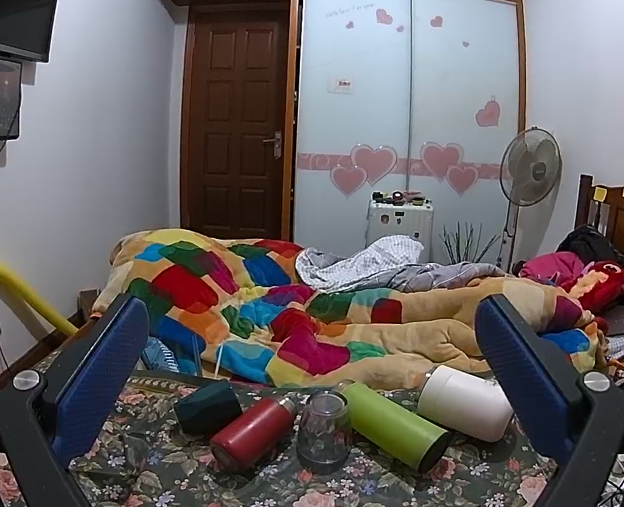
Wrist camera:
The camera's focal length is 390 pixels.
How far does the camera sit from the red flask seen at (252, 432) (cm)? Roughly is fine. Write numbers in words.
Forty-six centimetres.

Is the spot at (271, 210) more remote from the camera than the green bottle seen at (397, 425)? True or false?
True.

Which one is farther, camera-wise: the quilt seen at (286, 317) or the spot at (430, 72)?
The spot at (430, 72).

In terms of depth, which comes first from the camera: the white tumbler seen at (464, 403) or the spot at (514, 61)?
The white tumbler seen at (464, 403).

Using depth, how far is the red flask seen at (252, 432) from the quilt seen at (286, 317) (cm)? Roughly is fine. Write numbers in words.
Fifty-three centimetres.

